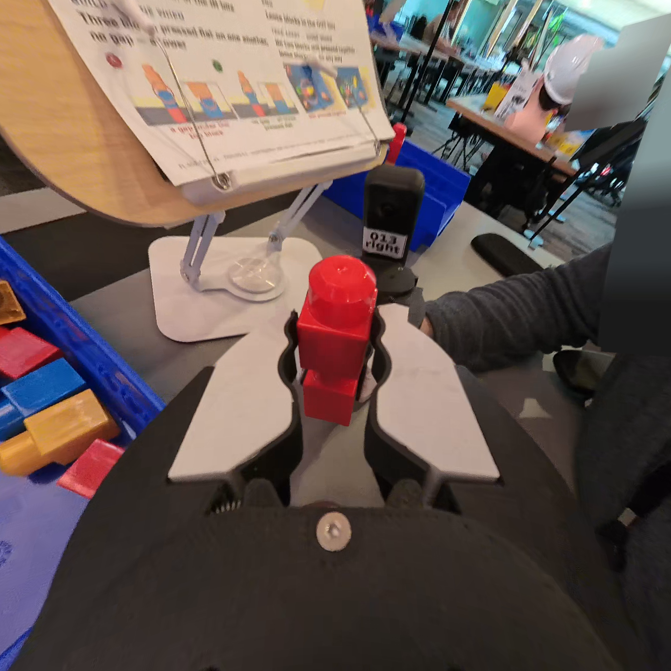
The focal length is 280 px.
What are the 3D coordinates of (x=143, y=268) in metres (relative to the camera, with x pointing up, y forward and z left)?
(0.078, 0.331, 0.225)

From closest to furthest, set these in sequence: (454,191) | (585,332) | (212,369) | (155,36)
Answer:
1. (212,369)
2. (155,36)
3. (585,332)
4. (454,191)

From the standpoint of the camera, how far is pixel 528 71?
4.920ft

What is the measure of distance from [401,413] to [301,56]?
0.30 meters

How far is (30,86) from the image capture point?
124 millimetres

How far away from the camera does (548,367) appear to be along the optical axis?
452mm

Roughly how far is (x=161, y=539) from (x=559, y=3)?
24.342 feet

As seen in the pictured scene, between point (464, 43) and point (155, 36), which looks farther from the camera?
point (464, 43)

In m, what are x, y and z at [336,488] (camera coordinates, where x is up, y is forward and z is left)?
(-0.138, 0.255, -0.001)

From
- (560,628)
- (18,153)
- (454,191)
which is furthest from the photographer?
(454,191)

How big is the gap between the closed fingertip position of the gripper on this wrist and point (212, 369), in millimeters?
69

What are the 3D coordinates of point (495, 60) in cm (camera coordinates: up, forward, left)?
(476.4, 487.3, -276.2)

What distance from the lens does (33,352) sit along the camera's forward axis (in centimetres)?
21.4

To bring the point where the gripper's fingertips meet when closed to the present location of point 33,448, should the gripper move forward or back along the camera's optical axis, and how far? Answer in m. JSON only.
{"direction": "forward", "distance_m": 0.043}

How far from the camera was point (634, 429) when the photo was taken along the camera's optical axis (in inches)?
11.19

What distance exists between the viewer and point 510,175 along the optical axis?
175.3 centimetres

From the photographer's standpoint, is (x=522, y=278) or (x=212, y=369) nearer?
(x=212, y=369)

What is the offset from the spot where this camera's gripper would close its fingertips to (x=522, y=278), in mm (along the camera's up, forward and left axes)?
(73, 267, -272)

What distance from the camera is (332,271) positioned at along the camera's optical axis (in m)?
0.11

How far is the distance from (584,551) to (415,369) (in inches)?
2.06

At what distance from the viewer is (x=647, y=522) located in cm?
25.5

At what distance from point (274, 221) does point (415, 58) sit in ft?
15.03

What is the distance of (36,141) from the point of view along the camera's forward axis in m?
0.13

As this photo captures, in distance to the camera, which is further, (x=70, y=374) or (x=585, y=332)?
(x=585, y=332)

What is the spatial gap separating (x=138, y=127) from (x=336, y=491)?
0.951 feet

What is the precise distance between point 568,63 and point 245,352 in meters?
1.92

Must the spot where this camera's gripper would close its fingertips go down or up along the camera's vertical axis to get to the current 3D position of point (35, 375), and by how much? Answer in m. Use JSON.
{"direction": "down", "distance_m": 0.040}
